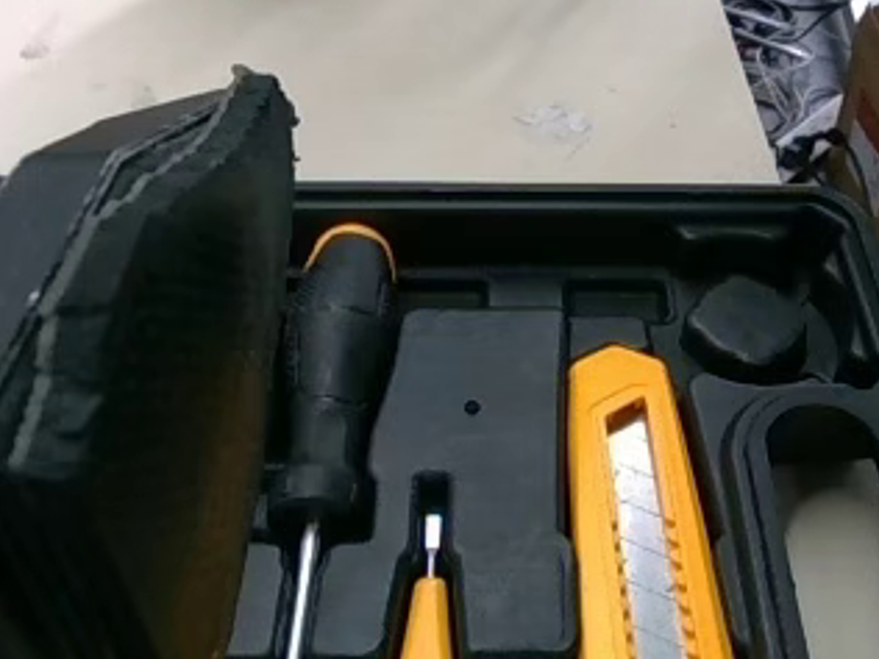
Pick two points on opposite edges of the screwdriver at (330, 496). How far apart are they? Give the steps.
True span ≈ 1.9 cm
Opposite edges: (271, 487), (365, 502)
Apparent span = √((365 - 271)² + (502 - 487)²) = 95 px
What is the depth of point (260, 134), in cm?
8.5
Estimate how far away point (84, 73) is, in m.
0.365
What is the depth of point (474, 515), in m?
0.223
